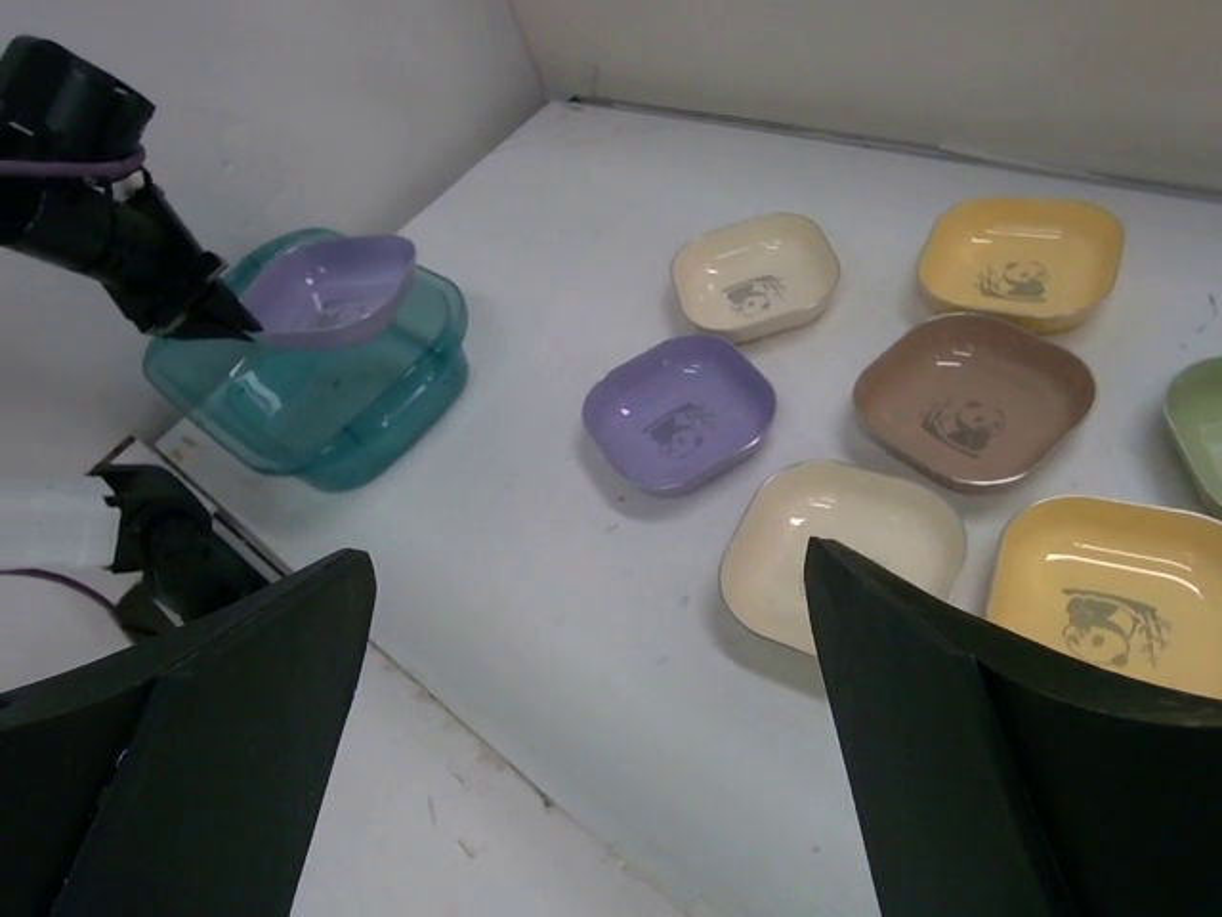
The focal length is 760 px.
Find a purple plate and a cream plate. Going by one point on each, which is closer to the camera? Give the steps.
Purple plate: at (676, 415), depth ≈ 64.1 cm
Cream plate: at (757, 277), depth ≈ 72.1 cm
Compare the depths: 64.1 < 72.1
Answer: purple plate
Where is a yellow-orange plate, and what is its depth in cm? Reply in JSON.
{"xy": [1110, 581], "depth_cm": 46.2}
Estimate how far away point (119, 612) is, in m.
0.684
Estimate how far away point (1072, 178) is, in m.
0.690
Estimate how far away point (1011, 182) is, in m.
0.708
